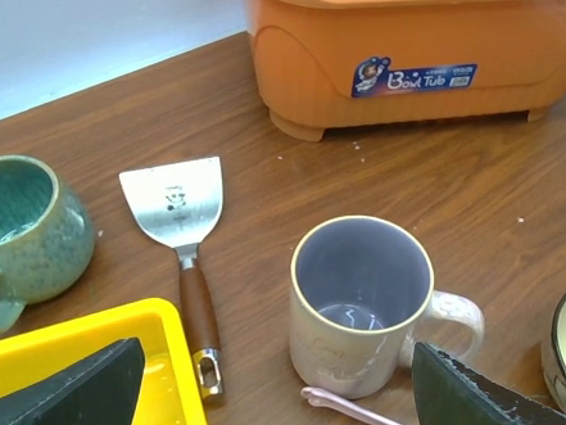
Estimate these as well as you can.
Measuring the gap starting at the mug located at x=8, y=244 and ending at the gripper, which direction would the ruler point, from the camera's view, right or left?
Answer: right
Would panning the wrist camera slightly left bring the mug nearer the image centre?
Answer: yes
